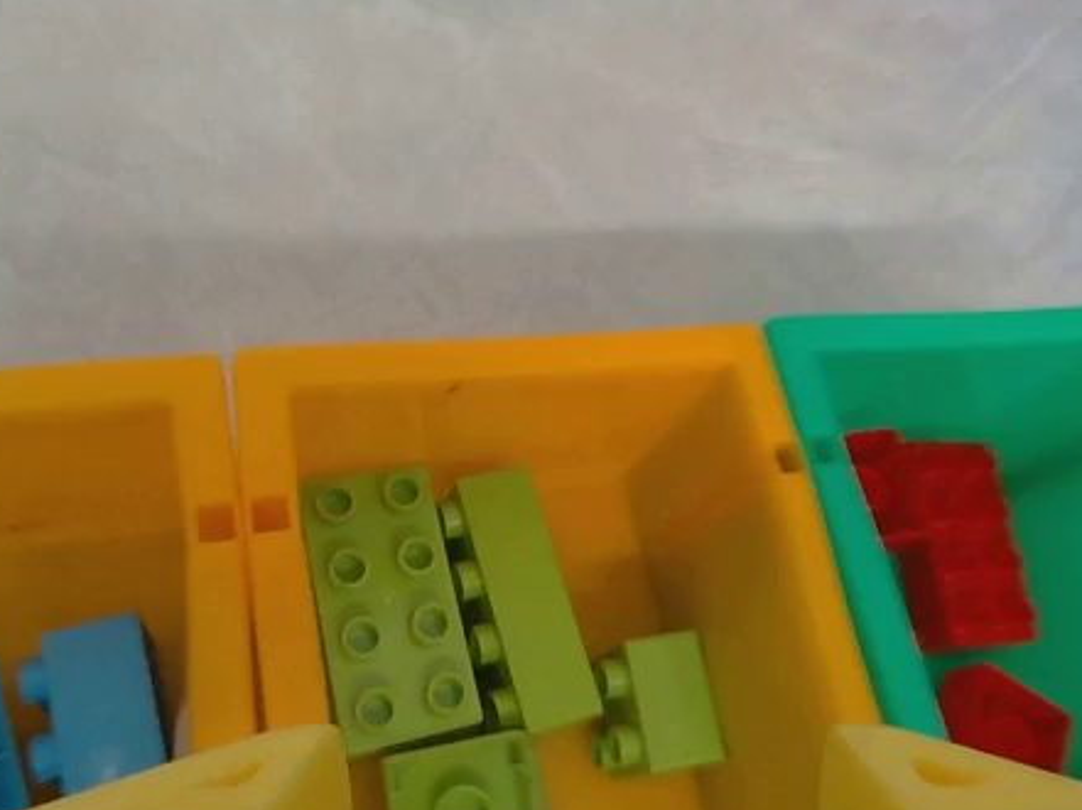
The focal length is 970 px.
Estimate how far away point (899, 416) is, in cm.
27.2
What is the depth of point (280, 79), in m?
0.309
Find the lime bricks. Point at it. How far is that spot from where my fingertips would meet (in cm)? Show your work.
Where the fingertips would meet: pixel (585, 778), depth ≈ 9.3 cm
Lime bricks: pixel (396, 607), depth ≈ 22.0 cm
Ahead = object depth − fingertip depth = 22.0 − 9.3 = 12.7 cm
Right of the fingertips ≈ -4.2 cm
Down from the fingertips ≈ 0.9 cm
Straight-line distance = √(ahead² + right² + down²) = √(12.7² + (-4.2)² + 0.9²) = 13.4 cm
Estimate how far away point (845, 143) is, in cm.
37.7
